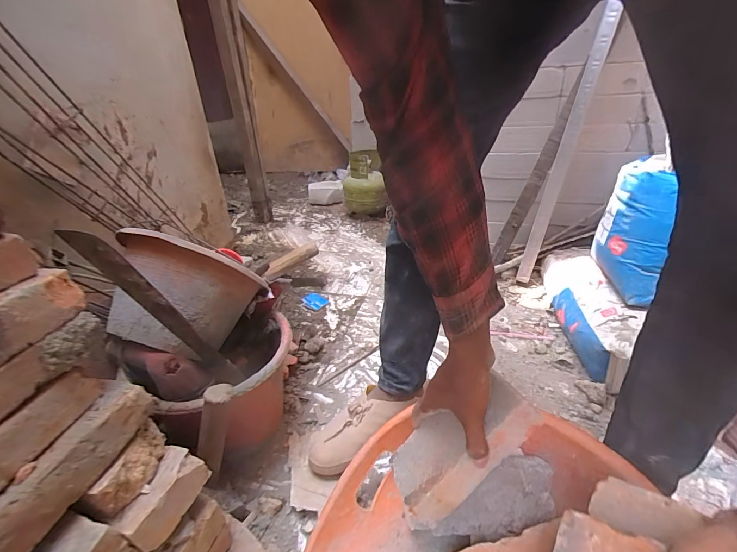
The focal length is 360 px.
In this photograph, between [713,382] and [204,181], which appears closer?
[713,382]

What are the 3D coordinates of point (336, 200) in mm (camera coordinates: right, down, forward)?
(-193, -457, 2152)

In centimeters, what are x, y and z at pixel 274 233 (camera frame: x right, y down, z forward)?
(-46.8, -21.1, 179.0)

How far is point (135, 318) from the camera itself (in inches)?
21.46

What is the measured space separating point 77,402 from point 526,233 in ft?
3.58

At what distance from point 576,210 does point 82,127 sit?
1.32 meters

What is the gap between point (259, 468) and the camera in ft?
2.11

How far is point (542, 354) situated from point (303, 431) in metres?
0.58

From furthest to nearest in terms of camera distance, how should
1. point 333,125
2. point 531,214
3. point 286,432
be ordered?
point 333,125 > point 531,214 > point 286,432

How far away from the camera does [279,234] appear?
5.778 ft

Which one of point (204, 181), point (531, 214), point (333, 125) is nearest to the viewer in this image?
point (531, 214)

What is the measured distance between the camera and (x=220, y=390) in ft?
1.64

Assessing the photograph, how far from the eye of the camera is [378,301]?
110.7 cm

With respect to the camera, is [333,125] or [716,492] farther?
[333,125]

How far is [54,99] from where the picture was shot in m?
0.80

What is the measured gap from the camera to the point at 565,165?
1042mm

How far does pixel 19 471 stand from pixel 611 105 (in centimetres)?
134.9

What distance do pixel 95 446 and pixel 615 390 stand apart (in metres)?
0.86

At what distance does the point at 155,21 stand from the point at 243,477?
132.2 cm

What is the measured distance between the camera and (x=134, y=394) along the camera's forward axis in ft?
1.21

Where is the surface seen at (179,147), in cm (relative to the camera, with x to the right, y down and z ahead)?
(-65.3, -44.5, 123.8)

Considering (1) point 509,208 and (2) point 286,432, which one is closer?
(2) point 286,432

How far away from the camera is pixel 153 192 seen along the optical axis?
111.4cm
